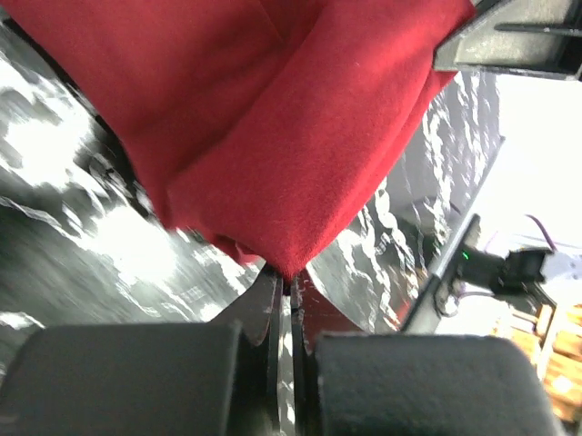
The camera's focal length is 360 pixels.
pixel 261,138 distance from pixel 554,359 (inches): 163.4
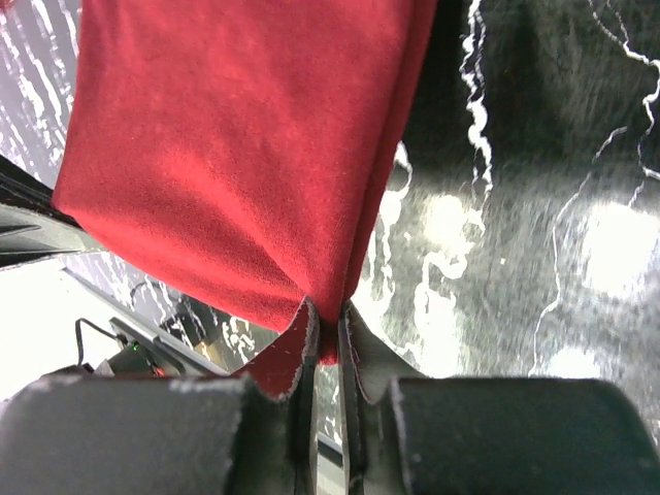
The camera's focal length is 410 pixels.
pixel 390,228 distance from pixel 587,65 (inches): 4.4
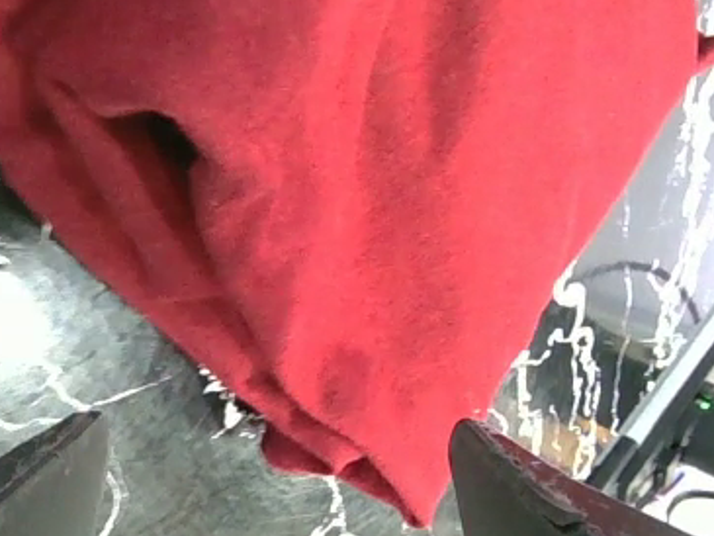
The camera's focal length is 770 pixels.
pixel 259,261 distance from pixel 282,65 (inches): 1.7
